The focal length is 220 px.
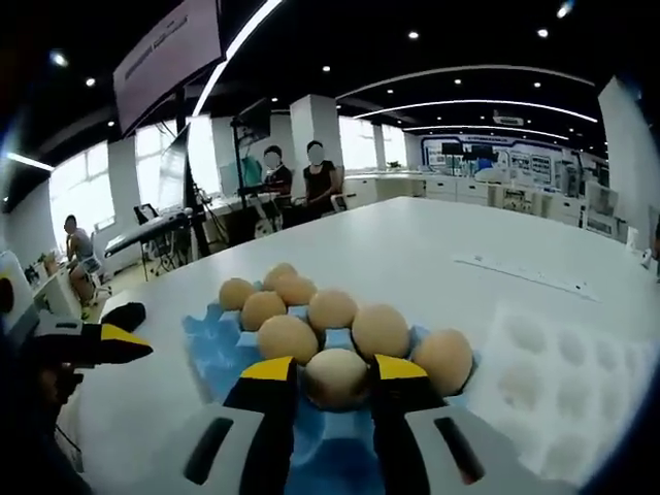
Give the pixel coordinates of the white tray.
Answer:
(562, 397)

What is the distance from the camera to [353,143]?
211.45 inches

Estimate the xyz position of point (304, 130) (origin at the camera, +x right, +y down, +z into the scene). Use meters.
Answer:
(-0.580, -2.549, 3.864)

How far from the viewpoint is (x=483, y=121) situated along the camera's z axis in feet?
14.125

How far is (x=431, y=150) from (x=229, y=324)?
265.72 inches

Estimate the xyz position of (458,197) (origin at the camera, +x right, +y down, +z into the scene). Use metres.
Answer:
(1.462, -0.686, 2.181)

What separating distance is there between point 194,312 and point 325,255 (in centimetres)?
24.9

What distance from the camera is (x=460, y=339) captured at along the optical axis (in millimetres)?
114

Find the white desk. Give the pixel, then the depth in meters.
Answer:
[464, 248], 0.368 meters

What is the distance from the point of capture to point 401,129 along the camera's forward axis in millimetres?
5626

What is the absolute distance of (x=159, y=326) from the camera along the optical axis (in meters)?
0.220

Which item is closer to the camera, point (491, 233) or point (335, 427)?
point (335, 427)

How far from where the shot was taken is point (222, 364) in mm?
139

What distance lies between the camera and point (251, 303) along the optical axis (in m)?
0.175

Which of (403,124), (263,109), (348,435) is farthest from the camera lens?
(403,124)

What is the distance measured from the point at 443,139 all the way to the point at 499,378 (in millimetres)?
7545

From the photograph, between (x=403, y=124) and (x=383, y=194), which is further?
(x=403, y=124)

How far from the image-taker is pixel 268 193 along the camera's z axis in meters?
2.105

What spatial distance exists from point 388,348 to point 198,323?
19.4 centimetres

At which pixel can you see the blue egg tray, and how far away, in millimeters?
(211, 351), 157 millimeters
